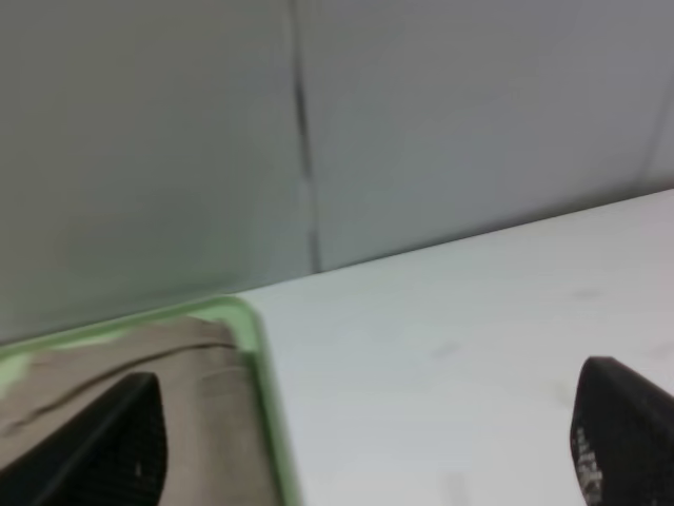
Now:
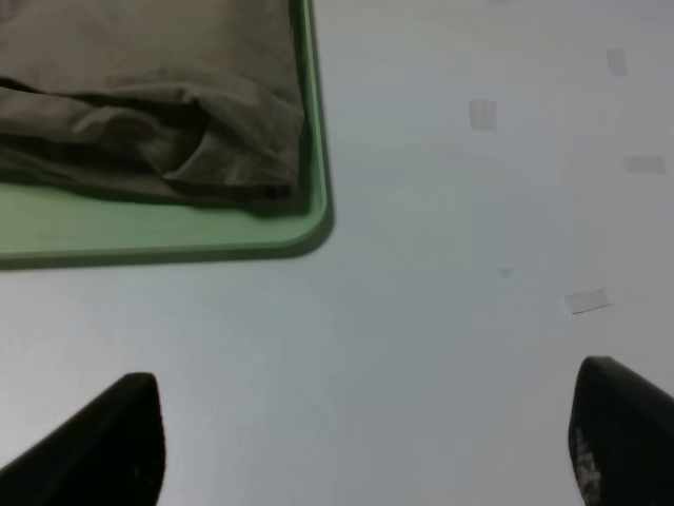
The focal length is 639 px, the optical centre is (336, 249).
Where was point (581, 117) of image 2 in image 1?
[566, 463]
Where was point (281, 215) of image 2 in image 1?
out of view
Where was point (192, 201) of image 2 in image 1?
out of view
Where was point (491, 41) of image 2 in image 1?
[463, 395]
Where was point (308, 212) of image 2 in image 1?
out of view
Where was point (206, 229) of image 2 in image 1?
out of view
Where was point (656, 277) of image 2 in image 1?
out of view
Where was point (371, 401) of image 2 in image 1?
out of view
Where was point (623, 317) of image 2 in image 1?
out of view
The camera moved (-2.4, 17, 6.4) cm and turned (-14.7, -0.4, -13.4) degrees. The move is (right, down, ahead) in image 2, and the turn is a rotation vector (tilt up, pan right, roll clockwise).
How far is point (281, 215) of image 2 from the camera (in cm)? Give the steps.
Match in image 1: out of view, so can't triangulate
Depth by eye ≈ 41.2 cm
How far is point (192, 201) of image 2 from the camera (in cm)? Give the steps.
Match in image 1: out of view, so can't triangulate
Depth by eye ≈ 41.5 cm
